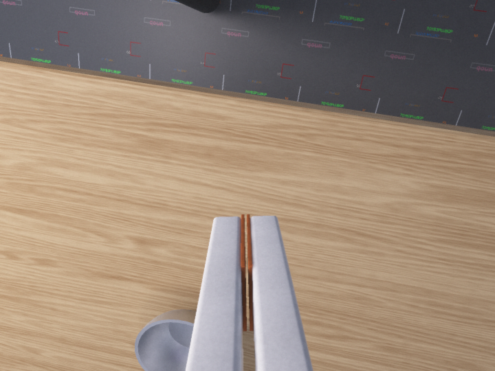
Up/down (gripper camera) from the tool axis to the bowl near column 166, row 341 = down
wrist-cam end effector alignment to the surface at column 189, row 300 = left: 5.0 centimeters and down: 13.9 centimeters
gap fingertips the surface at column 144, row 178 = 16.1 centimeters
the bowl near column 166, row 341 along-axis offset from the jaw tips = 13.7 centimeters
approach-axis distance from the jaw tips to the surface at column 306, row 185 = 12.1 centimeters
